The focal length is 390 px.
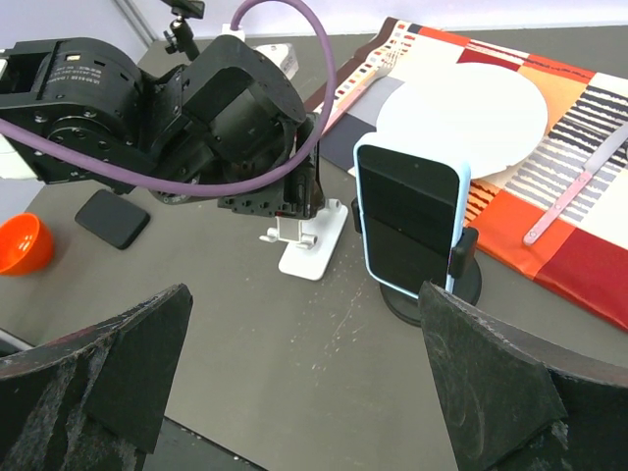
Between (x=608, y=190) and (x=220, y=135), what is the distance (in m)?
0.438

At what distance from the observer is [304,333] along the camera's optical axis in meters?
0.460

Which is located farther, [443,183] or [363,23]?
[363,23]

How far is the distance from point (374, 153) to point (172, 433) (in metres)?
0.400

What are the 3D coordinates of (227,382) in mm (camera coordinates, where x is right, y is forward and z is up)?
(-104, 459, -172)

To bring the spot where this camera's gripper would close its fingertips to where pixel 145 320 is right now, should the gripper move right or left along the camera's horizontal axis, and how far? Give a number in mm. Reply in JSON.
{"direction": "left", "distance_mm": 45}

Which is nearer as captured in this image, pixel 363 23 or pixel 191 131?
pixel 191 131

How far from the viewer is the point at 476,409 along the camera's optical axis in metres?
0.098

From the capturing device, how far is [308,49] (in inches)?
29.02

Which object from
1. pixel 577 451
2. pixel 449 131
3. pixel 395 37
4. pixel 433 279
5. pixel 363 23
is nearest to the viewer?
pixel 577 451

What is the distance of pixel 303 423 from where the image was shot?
41.1 cm

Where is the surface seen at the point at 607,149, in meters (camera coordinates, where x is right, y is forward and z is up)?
(0.353, 0.456, 0.107)

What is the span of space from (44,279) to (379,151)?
64.6cm

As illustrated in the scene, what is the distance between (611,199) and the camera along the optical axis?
0.427m

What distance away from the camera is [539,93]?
18.92 inches

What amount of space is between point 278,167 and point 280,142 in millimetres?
32

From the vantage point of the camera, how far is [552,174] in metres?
0.463

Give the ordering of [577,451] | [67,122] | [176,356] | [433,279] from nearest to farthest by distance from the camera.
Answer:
[577,451], [176,356], [67,122], [433,279]

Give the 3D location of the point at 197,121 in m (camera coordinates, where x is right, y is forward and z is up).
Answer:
(-0.072, 0.238, 0.073)

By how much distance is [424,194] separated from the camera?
0.243 m

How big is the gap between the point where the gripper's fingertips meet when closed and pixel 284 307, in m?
0.344

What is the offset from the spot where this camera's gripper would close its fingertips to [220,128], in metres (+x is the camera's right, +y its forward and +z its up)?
(-0.055, 0.093, 0.090)

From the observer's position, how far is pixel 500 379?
8.6 cm

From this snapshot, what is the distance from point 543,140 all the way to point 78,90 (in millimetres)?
508

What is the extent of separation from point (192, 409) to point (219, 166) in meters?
0.320

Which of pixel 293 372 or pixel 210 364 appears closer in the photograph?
pixel 293 372

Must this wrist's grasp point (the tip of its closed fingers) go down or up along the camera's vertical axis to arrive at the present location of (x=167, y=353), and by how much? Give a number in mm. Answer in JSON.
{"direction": "down", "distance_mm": 18}
